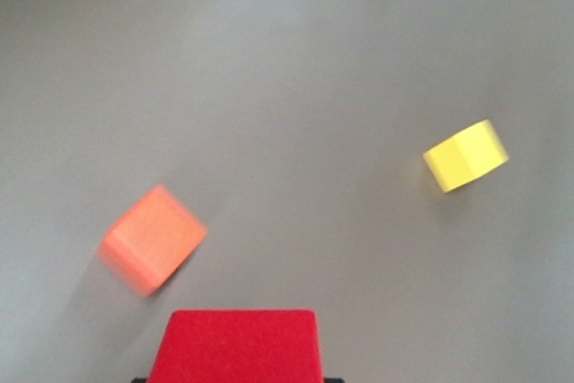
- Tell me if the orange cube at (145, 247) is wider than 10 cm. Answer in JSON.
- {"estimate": false}
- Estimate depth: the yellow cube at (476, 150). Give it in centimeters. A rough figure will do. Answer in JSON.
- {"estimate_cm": 52}
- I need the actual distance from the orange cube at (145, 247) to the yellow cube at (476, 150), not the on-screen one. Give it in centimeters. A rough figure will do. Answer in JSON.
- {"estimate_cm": 36}
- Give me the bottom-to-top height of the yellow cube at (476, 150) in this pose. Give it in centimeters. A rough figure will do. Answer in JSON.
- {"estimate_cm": 4}
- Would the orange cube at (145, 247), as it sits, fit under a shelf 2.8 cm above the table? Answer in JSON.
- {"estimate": false}
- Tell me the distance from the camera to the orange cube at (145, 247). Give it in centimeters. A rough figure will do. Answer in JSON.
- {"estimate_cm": 34}
